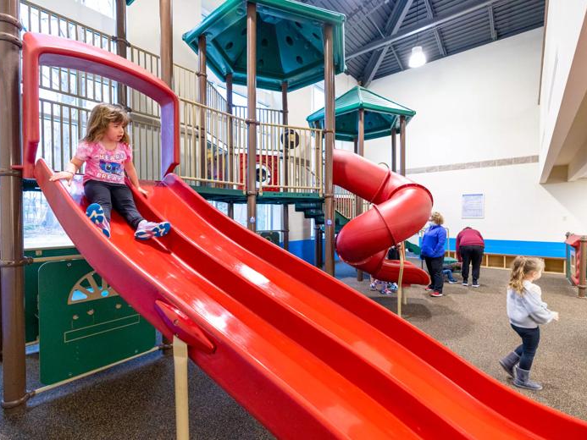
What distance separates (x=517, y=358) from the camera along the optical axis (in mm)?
2491

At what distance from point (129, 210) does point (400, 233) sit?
2669 mm

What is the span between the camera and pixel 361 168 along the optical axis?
12.8ft

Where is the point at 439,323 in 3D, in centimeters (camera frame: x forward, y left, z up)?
(385, -195, -139)

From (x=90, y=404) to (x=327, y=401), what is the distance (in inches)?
73.6

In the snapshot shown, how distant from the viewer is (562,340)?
11.0ft

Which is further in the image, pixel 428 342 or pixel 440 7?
pixel 440 7

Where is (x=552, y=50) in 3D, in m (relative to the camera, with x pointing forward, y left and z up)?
(3.60, -3.25, 2.13)

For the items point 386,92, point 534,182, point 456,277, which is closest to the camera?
point 456,277

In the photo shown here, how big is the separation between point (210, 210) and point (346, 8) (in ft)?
27.6

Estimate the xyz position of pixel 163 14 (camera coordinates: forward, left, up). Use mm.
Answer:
(3102, 1390, 2207)

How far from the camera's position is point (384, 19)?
9.06 m

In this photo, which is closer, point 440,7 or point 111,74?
point 111,74

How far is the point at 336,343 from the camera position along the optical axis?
1.48 metres

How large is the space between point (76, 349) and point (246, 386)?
1963 mm

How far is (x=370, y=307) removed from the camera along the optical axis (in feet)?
6.35

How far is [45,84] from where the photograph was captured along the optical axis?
397cm

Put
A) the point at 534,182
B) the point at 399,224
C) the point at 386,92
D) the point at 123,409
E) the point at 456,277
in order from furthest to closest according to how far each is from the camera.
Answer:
1. the point at 386,92
2. the point at 534,182
3. the point at 456,277
4. the point at 399,224
5. the point at 123,409

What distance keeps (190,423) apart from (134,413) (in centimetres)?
43

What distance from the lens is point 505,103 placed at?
887 cm

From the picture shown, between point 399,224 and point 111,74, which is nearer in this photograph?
point 111,74

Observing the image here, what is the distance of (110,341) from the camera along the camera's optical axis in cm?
257

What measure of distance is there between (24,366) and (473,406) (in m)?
2.88
